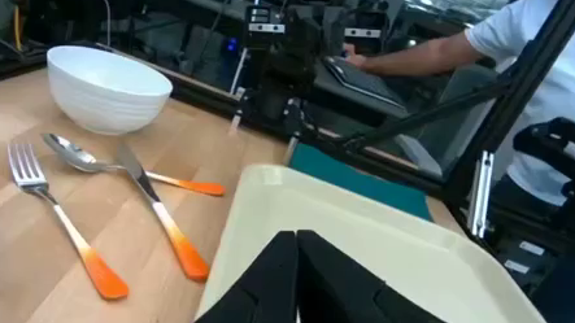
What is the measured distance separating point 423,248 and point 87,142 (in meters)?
0.437

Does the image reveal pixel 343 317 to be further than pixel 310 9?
No

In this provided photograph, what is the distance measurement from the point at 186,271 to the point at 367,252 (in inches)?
9.19

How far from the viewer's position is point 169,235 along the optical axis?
0.363m

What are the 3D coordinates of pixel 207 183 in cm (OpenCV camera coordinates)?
(-9.4, 2.6, 48.2)

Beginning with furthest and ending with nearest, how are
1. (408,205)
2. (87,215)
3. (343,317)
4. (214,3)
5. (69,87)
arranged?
(214,3)
(408,205)
(69,87)
(87,215)
(343,317)

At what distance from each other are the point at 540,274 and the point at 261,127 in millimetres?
600

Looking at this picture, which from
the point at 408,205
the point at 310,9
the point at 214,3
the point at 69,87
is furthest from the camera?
the point at 214,3

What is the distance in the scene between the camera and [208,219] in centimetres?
41.8

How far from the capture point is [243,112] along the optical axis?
2.393ft

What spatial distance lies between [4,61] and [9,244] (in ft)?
1.247

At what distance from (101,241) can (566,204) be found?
0.793 m

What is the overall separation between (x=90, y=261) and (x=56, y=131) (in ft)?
0.752

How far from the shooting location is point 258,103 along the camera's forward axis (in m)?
0.741

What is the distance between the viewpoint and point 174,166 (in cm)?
49.4

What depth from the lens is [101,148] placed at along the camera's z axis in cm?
46.7

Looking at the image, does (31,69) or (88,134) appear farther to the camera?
(31,69)

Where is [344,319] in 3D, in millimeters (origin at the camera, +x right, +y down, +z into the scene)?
(8, 24, 63)

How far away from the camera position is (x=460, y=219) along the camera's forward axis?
73.9 cm

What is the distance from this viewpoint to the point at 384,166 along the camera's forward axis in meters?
0.771

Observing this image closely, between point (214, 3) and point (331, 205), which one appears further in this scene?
point (214, 3)

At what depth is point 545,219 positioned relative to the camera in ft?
2.668

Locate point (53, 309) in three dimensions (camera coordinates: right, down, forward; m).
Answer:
(-0.150, 0.095, 0.252)
